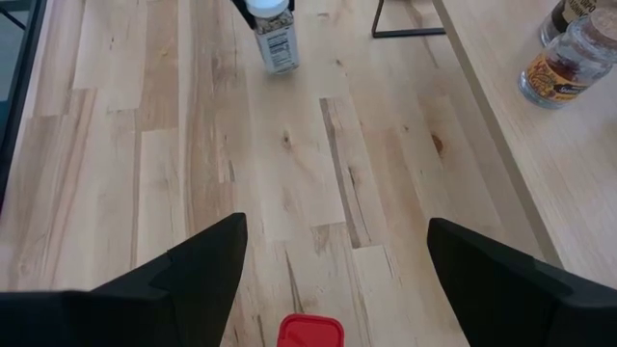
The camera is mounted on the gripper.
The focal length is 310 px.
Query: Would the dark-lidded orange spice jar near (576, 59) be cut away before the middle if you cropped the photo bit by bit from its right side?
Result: Yes
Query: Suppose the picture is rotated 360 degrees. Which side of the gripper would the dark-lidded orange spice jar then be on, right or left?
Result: Right
